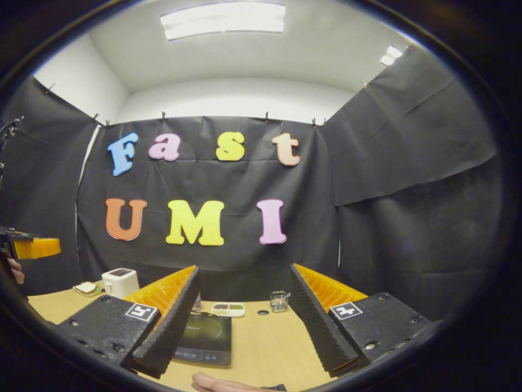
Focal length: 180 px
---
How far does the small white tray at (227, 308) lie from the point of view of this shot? about 69.1 cm
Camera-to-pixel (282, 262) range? about 98.8 cm
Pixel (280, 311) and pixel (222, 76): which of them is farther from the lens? pixel (222, 76)
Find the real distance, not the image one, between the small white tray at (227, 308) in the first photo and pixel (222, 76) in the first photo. about 338.5 cm
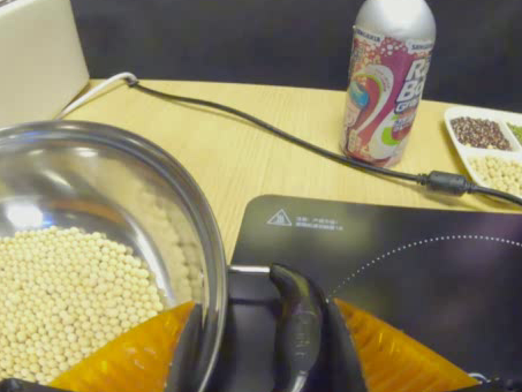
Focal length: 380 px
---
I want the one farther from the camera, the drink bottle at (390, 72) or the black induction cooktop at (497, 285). the drink bottle
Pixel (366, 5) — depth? about 25.2 cm
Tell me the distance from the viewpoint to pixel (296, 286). about 14.6 cm
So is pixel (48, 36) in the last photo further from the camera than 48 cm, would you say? nope
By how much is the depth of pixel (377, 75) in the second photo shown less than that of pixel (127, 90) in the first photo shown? 175.6 cm
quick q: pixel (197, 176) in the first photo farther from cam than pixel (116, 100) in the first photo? nope
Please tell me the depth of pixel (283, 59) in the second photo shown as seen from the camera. about 53.4 cm
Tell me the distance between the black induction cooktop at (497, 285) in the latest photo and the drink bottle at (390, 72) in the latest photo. about 19.1 cm
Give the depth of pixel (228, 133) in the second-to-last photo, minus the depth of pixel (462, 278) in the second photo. 108.7 cm
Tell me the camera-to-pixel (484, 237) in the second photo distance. about 19.9 cm
